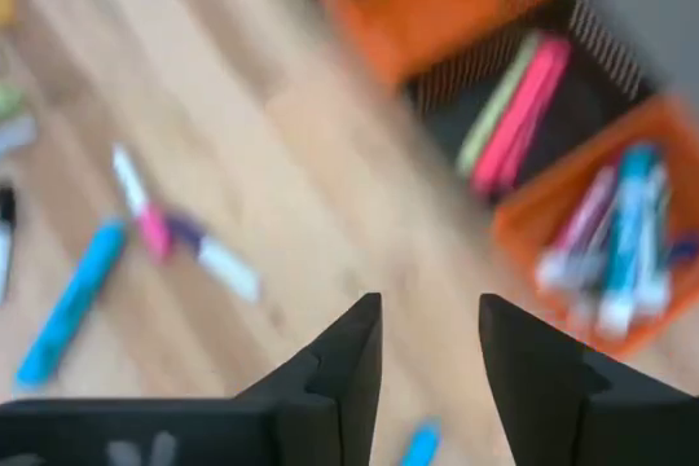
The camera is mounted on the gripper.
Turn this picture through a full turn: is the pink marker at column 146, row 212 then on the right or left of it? left
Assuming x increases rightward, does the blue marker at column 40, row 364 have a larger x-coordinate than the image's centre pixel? no
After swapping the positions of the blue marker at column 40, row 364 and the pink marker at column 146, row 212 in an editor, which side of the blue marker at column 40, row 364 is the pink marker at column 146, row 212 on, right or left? left
